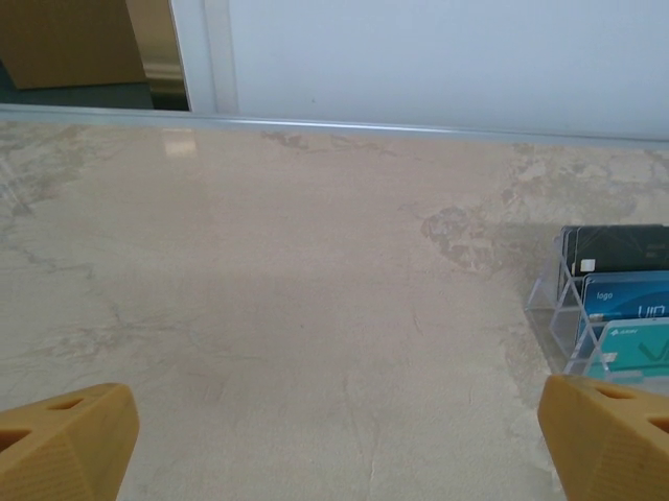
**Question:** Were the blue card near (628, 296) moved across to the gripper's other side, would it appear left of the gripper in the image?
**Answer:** yes

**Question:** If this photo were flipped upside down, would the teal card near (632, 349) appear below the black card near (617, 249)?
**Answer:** no

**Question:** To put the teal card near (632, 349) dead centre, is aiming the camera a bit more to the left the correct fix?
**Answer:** no

